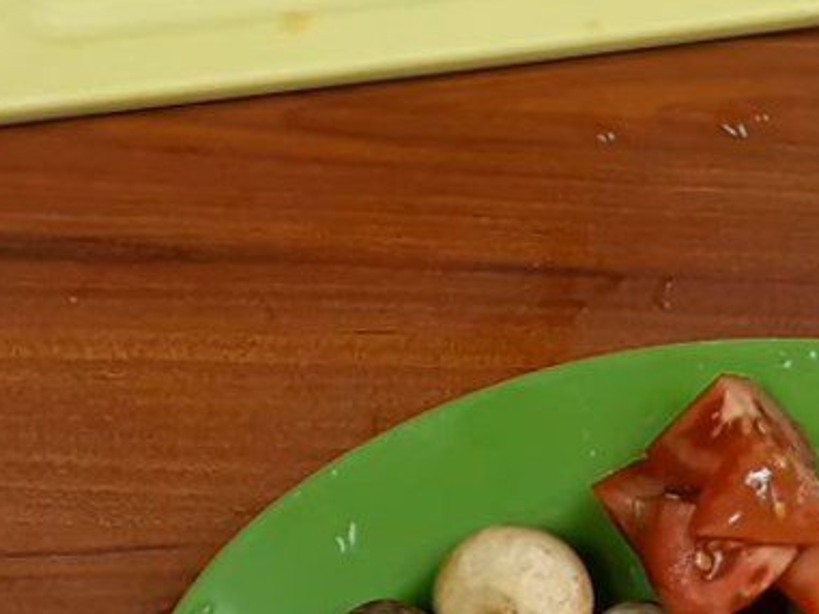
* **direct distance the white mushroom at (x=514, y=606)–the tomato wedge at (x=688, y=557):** 35 millimetres
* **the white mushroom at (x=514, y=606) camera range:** 637 millimetres
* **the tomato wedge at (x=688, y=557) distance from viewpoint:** 641 millimetres
